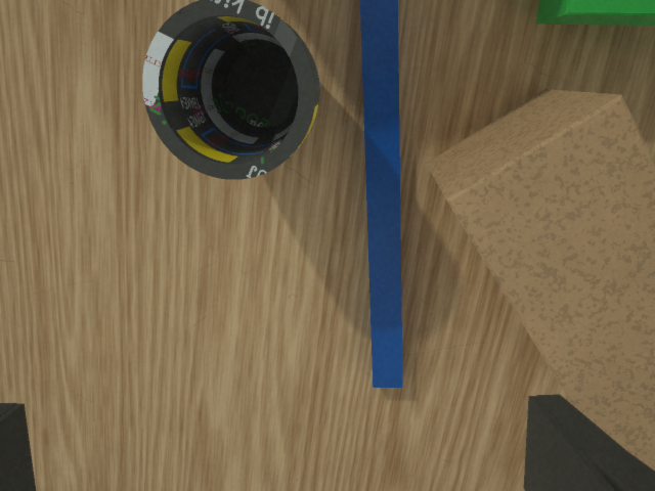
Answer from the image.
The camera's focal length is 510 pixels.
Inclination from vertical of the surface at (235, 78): 90 deg
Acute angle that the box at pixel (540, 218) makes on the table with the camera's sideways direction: 56 deg
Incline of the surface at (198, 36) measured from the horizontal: 87 deg
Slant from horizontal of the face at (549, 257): 0 deg
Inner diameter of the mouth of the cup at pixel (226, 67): 3.7 centimeters
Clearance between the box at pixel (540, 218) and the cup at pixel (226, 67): 4.0 centimeters
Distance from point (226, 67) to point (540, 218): 11.1 centimeters
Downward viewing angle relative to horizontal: 71 deg
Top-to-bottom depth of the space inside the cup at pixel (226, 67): 4.4 centimeters
